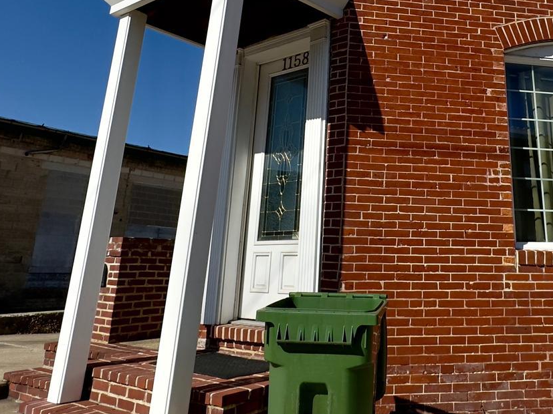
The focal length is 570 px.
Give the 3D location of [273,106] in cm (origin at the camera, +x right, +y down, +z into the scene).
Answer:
(-1, -107, 591)

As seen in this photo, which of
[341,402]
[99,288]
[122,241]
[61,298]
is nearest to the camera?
[341,402]

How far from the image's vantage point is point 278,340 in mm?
3323

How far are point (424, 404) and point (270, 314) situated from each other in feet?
6.53

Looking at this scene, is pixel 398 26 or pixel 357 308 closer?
pixel 357 308

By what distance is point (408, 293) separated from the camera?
474cm

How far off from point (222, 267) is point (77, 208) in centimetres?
1250

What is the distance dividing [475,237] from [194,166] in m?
2.44

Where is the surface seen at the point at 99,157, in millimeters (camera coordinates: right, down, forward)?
(-1334, -439, 4813)

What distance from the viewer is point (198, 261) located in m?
3.94

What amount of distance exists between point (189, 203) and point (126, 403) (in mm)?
1446

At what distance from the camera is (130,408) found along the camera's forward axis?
4387 mm

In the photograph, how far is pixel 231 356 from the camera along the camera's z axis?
5.30m

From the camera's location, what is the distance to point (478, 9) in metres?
5.00

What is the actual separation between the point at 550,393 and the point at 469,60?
2.93m

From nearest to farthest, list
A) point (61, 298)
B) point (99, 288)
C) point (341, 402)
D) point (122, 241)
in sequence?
point (341, 402)
point (99, 288)
point (122, 241)
point (61, 298)

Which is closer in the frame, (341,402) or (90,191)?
(341,402)

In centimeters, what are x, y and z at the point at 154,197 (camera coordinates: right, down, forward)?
(-364, -49, 1926)

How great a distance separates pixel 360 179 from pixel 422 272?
0.92m

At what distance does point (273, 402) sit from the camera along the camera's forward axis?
133 inches

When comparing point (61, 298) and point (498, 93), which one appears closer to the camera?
point (498, 93)

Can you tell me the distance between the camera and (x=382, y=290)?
471cm

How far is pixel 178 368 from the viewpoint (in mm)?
3872
